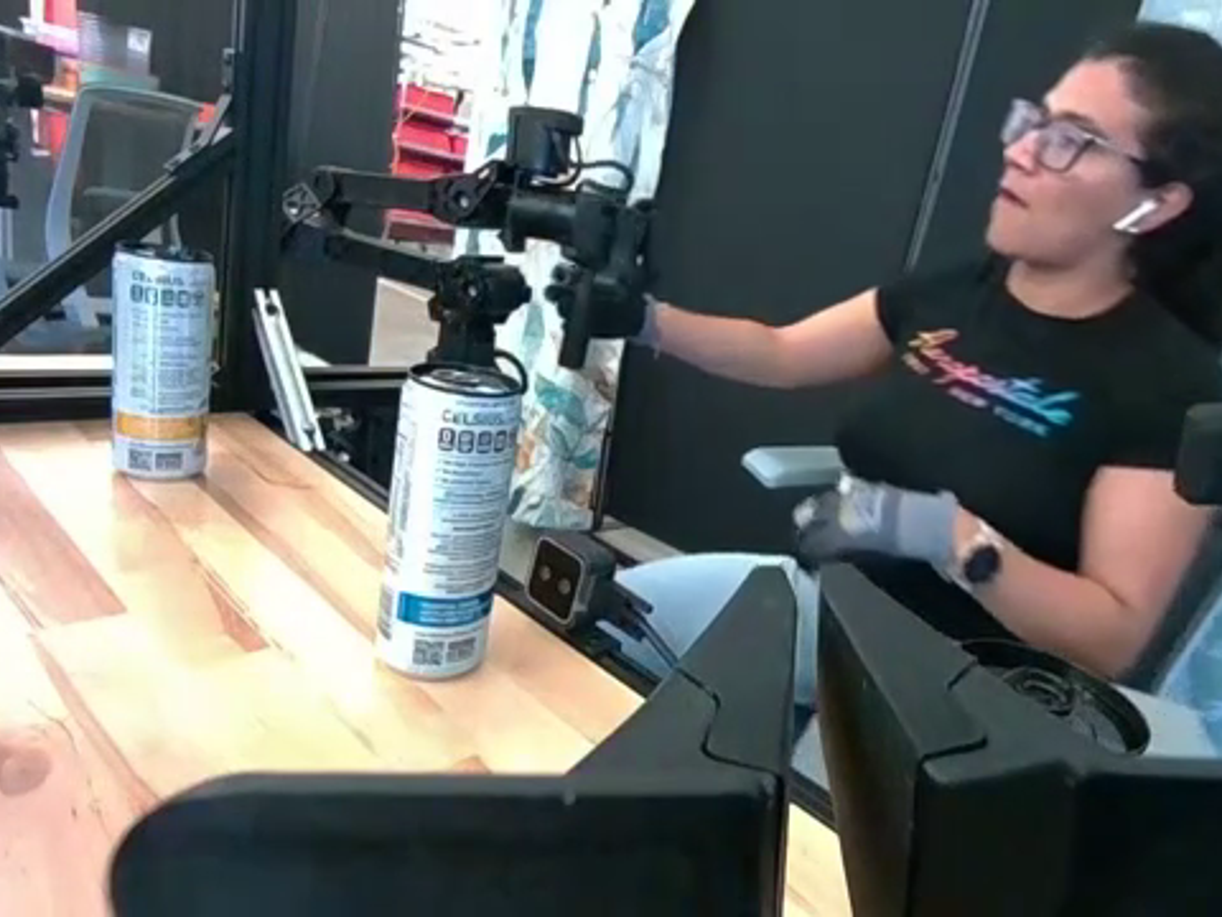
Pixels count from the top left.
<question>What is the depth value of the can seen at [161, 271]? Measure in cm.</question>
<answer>54 cm</answer>
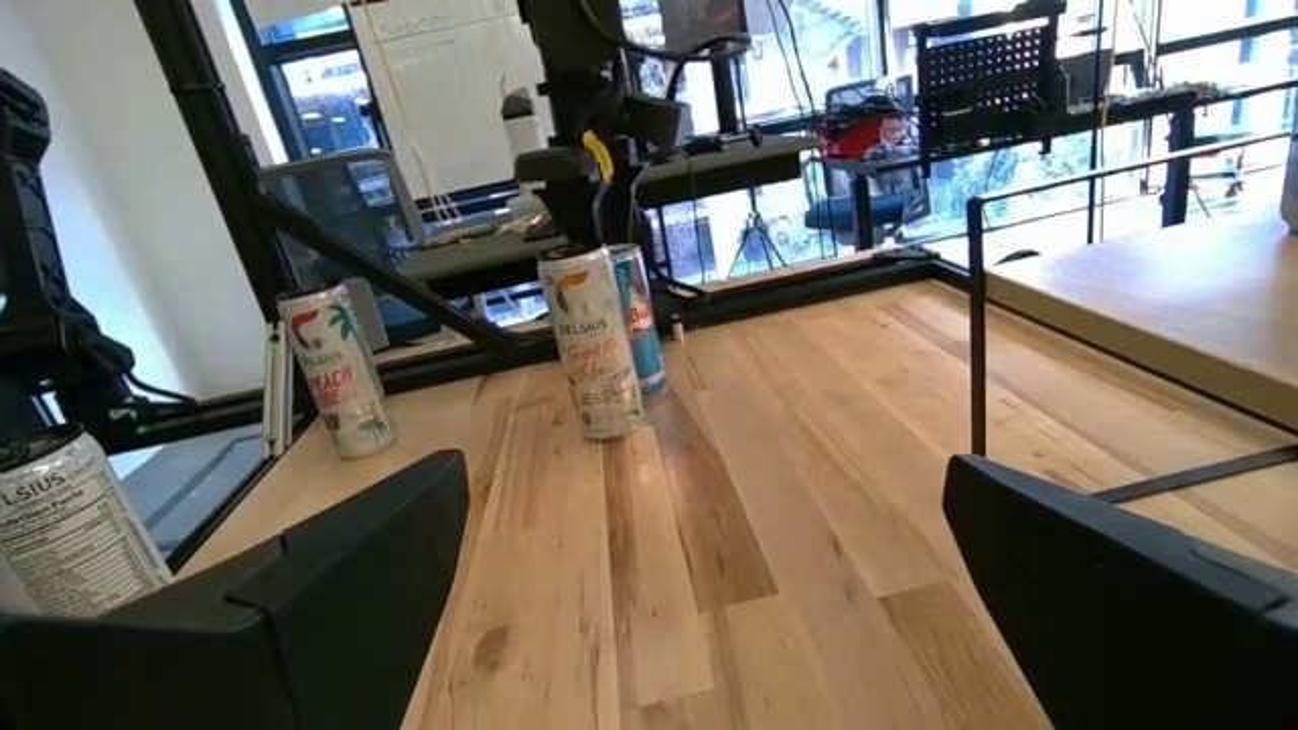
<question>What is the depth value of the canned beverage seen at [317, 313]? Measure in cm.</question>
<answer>55 cm</answer>
